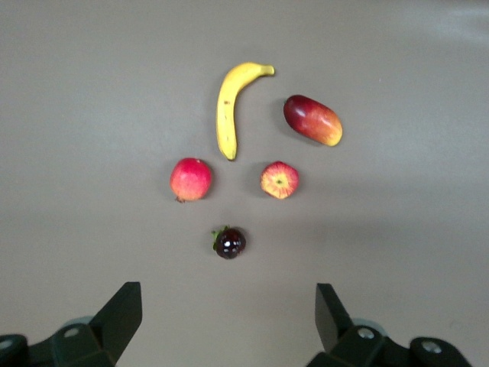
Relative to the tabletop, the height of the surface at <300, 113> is 5 centimeters.
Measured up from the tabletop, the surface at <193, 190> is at 6 centimeters.
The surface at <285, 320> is 0 centimeters above the tabletop.
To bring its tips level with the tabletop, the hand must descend 44 centimeters.
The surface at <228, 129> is 4 centimeters above the tabletop.
